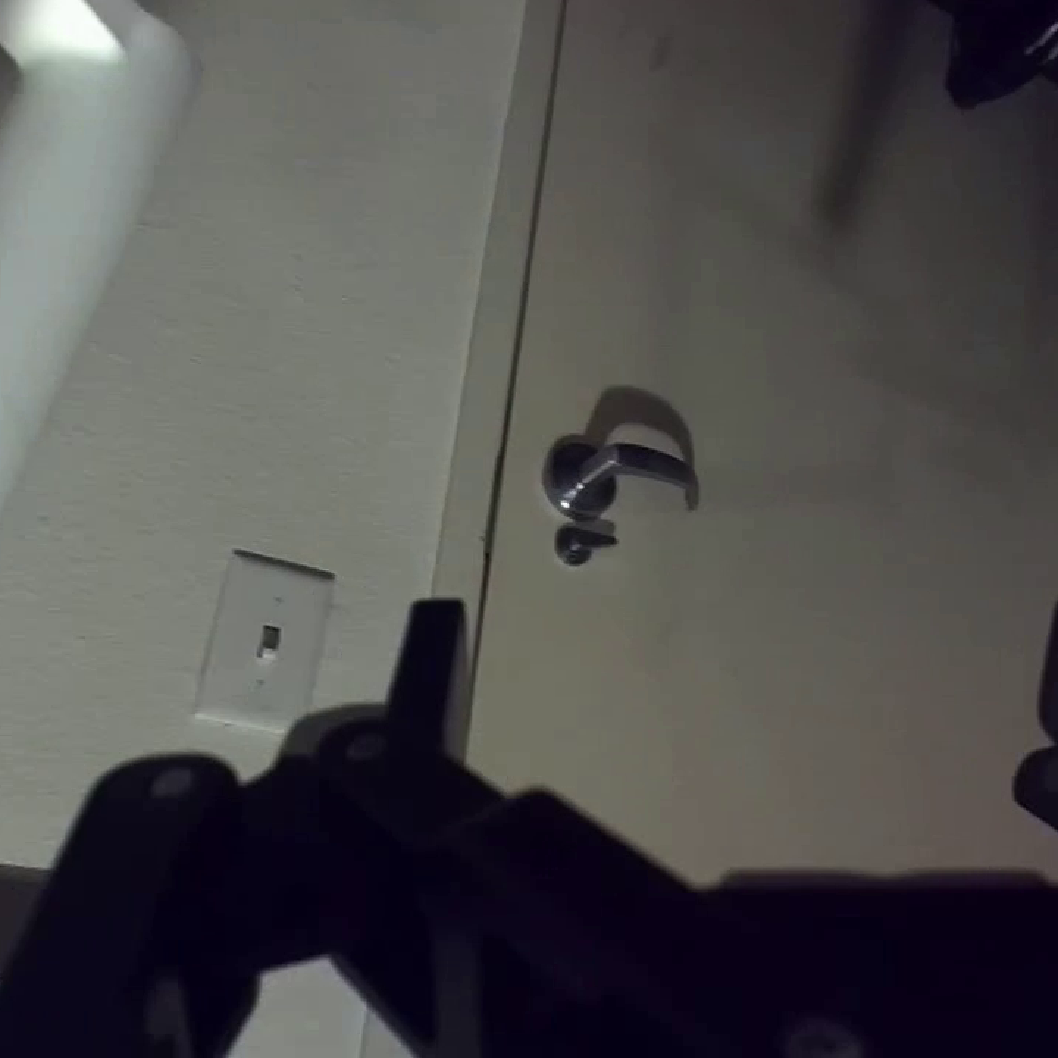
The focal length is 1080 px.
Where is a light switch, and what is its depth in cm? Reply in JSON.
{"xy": [276, 592], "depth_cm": 76.3}
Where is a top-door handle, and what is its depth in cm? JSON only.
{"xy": [589, 465], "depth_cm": 92.9}
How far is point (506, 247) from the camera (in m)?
1.005
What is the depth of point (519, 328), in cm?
98.4
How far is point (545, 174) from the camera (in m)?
1.066
